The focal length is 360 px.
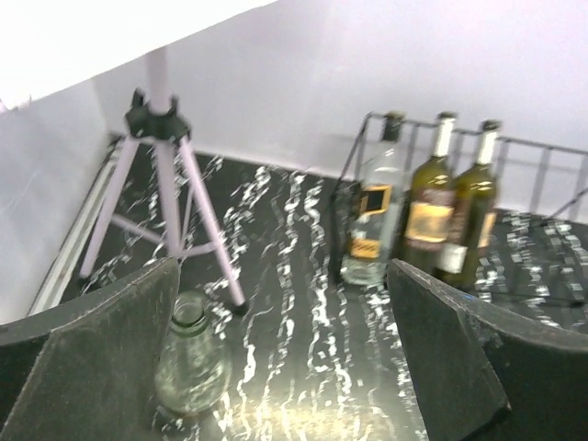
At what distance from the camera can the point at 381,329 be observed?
1.959 ft

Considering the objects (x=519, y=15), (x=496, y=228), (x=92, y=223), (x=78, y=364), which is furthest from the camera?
(x=496, y=228)

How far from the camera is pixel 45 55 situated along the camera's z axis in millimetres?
134

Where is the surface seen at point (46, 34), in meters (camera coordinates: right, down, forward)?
(-0.090, -0.070, 0.132)

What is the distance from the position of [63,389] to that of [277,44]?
595mm

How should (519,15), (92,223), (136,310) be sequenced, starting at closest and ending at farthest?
(136,310), (519,15), (92,223)

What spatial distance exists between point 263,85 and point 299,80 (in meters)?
0.065

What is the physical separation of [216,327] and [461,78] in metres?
0.567

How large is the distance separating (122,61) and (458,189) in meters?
0.576

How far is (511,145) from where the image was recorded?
69.8cm

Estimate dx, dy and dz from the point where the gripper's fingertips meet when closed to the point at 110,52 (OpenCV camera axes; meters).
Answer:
(-0.073, -0.090, 0.001)

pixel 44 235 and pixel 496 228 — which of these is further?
pixel 496 228

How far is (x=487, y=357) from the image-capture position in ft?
0.282

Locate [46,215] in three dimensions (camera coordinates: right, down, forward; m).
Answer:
(-0.371, -0.012, 0.548)

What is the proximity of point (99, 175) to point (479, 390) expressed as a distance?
0.740 metres

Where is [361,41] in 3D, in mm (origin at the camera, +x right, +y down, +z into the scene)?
(116, -283, 557)

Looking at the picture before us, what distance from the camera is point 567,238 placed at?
811mm

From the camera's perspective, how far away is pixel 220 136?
0.718 meters

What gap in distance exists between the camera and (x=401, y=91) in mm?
620

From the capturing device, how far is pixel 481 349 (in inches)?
3.47

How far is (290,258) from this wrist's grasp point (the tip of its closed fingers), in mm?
492

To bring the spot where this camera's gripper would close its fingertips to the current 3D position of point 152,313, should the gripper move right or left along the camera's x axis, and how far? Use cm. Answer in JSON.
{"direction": "left", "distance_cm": 4.1}

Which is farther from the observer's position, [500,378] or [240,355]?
[240,355]

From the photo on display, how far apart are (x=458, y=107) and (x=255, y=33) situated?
1.228 ft

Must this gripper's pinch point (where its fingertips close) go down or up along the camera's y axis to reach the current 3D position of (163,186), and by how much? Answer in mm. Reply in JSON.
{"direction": "up", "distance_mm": 62}

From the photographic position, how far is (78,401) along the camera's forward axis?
67 millimetres

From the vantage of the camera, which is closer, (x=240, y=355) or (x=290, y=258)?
(x=240, y=355)
